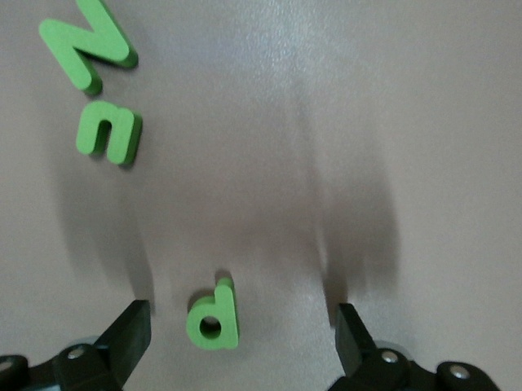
**need to line up on the small green letter at (207, 336), how much each way
Use a full sentence.**
To line the gripper up with the small green letter at (207, 336), it should move 1.6 centimetres to the left and 0.2 centimetres down.

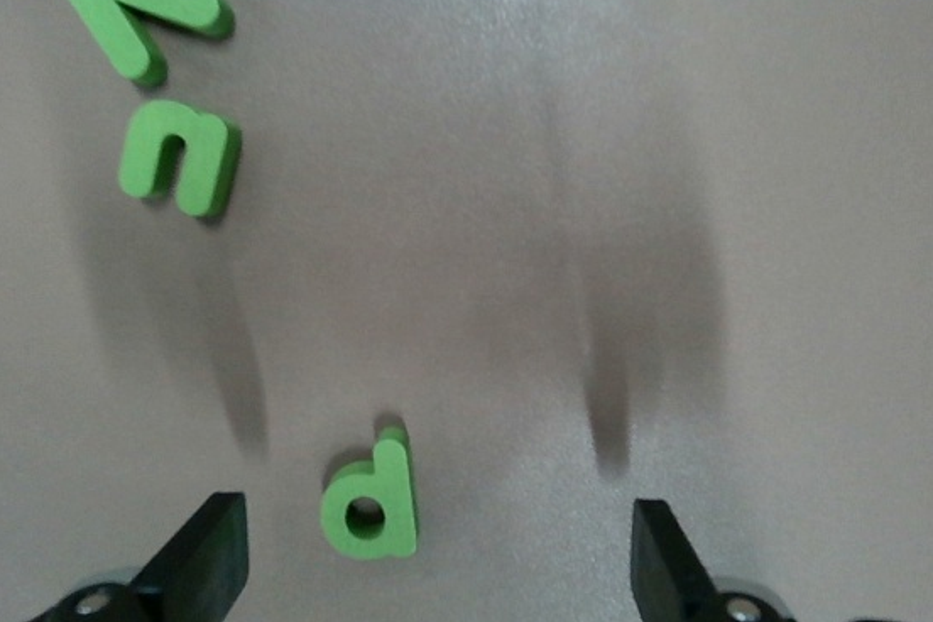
**need to line up on the smaller green letter at (369, 502), how much each way
Use a full sentence.**
To line the gripper up with the smaller green letter at (369, 502), it should move 2.0 centimetres to the left and 0.3 centimetres up.

